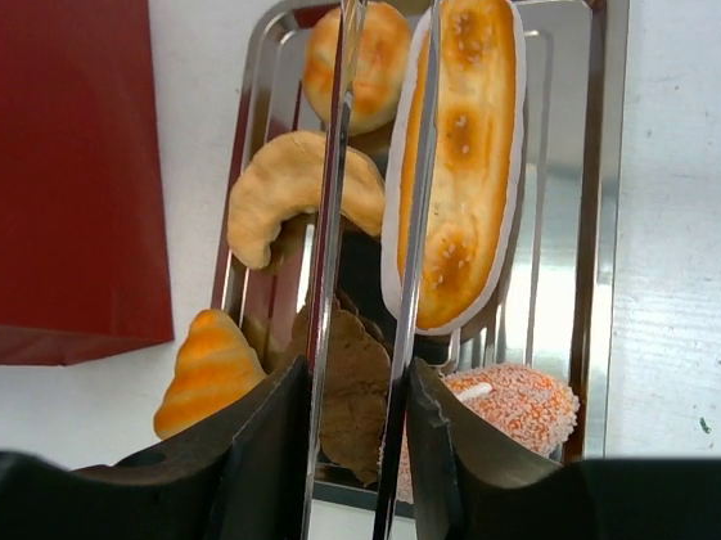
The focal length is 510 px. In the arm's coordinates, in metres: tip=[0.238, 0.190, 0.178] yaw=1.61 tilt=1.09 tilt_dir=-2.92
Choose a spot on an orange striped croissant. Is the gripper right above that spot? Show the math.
Orange striped croissant: at (217, 368)
Spot straight below the gripper: (458, 386)
Gap right in the image ≈ -0.137 m
Gap up in the image ≈ 0.010 m
Image right, in the arm's axes = (cos(yaw), sin(yaw)) = (cos(1.61), sin(1.61)) = (-0.039, 0.999)
Image up, in the arm's axes = (-sin(yaw), cos(yaw)) = (-0.999, -0.039)
Move = gap right × image right + gap up × image up = -0.137 × (-0.039, 0.999) + 0.010 × (-0.999, -0.039) = (-0.005, -0.137) m
New position = tip + move = (0.238, 0.190) + (-0.005, -0.137) = (0.233, 0.053) m
Length of the move = √((-0.005)² + (-0.137)²) = 0.137 m
Lined up (within 0.02 m)? 0.137 ≥ 0.02, so no
